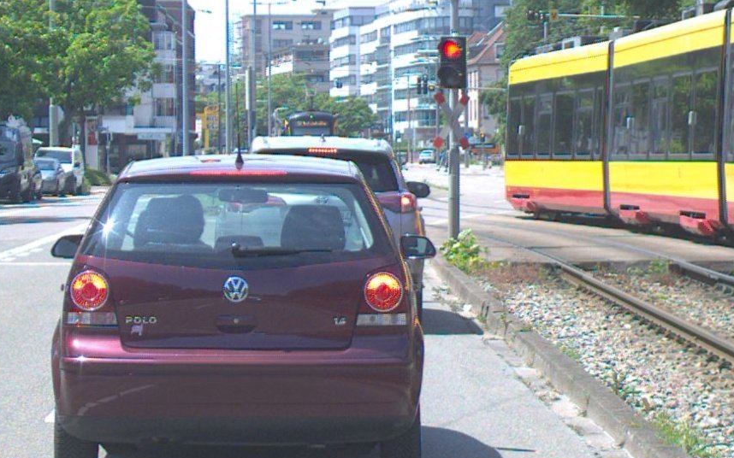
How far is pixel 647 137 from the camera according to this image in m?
50.7

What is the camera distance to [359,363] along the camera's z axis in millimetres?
12160

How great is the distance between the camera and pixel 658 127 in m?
47.9

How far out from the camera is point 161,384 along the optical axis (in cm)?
1210

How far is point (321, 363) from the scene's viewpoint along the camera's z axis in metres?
12.0

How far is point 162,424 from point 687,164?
33.5m

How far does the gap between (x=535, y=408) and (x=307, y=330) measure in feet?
17.6

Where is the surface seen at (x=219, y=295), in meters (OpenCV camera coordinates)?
(-0.61, 0.27, 12.16)

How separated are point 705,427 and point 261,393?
3773mm

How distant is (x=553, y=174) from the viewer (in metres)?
59.3

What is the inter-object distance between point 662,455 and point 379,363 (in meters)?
2.71

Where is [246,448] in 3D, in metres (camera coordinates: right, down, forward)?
(-0.50, 0.91, 12.21)

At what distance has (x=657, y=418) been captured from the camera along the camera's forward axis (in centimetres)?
1556

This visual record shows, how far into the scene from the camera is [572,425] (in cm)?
1628

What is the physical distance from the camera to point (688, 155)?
44.7 metres

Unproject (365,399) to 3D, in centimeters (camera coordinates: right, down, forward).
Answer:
(-1, 71, 1221)
